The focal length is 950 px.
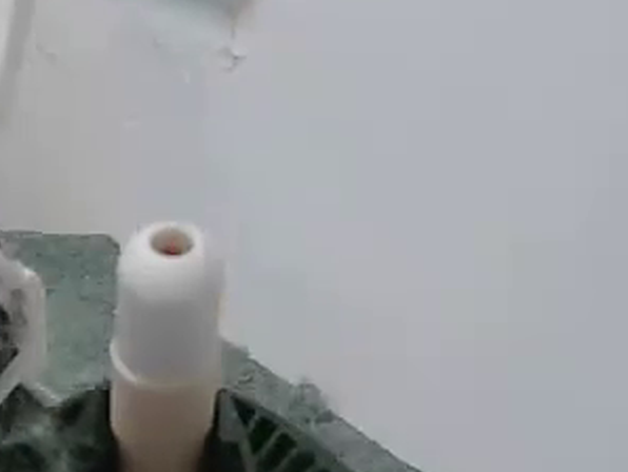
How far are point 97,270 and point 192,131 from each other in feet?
0.377

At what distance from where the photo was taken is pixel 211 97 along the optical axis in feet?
2.016

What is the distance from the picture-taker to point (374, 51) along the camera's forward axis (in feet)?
1.717

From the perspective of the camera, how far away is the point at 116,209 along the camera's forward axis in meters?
0.687

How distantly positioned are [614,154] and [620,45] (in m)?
0.049

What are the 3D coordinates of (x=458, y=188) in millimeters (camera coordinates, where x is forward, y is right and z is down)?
(499, 74, -25)

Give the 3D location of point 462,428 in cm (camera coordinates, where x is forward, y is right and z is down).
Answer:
(49.7, 7.5, 9.9)

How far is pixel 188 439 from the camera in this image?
12.1 cm

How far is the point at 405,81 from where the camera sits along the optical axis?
0.512 m

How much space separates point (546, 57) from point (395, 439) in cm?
21.3

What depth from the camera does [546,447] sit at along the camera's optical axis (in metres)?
0.471

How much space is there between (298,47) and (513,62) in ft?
0.460

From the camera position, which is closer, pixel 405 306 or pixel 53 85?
pixel 405 306

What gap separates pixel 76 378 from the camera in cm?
47.8

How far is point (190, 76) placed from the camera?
2.057 ft

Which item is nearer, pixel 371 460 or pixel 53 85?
pixel 371 460
